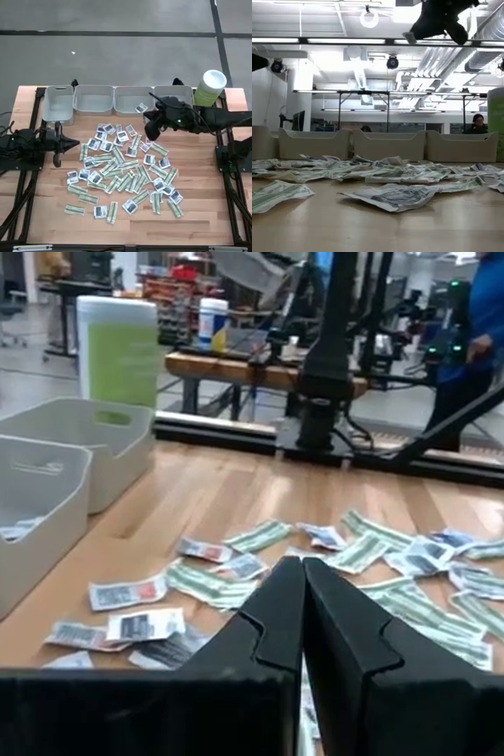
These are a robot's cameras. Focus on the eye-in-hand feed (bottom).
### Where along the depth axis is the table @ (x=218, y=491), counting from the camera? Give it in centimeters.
60.0 cm

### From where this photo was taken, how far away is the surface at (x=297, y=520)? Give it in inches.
21.4 in

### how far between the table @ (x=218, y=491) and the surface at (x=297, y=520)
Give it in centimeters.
11.9 cm

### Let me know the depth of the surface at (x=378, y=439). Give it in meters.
0.812 m

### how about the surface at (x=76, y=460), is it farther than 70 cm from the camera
nope

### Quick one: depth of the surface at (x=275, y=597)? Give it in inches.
3.2 in

